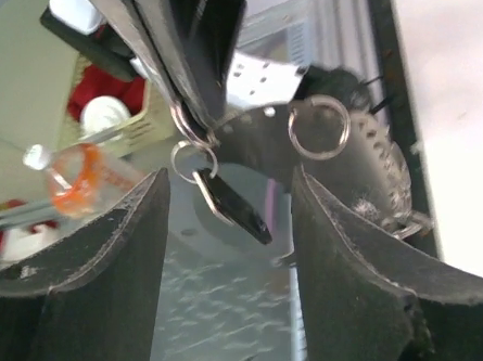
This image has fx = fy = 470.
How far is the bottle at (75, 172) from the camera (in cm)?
61.3
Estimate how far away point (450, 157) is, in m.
0.513
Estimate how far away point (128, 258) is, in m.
0.092
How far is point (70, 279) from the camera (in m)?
0.069
